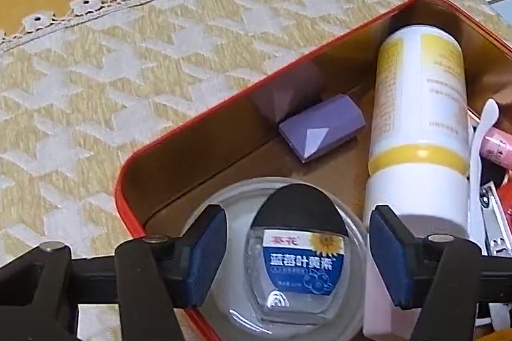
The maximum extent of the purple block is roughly 39 mm.
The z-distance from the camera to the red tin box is 181 mm.
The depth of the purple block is 223 mm.
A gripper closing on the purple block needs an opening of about 23 mm.
